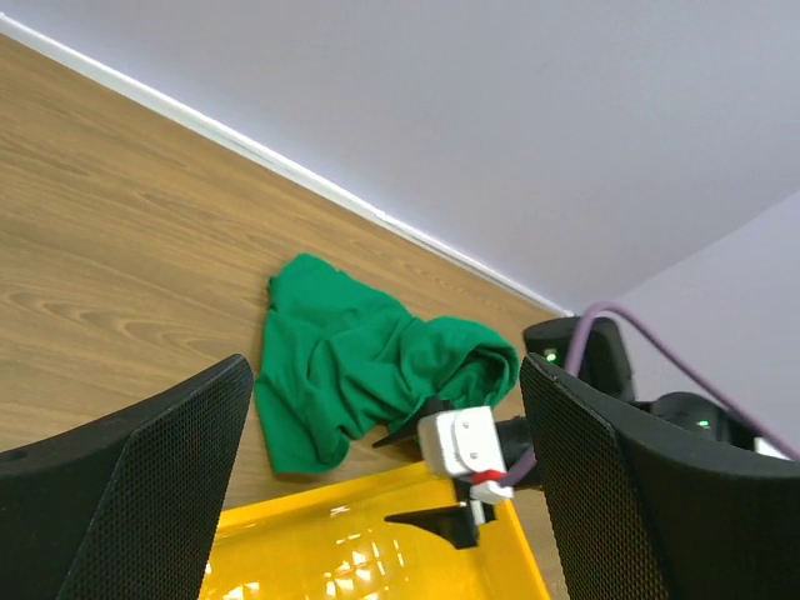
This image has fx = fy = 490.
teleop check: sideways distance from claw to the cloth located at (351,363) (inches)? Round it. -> Left by 2 in
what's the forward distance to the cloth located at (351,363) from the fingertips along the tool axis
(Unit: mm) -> 214 mm
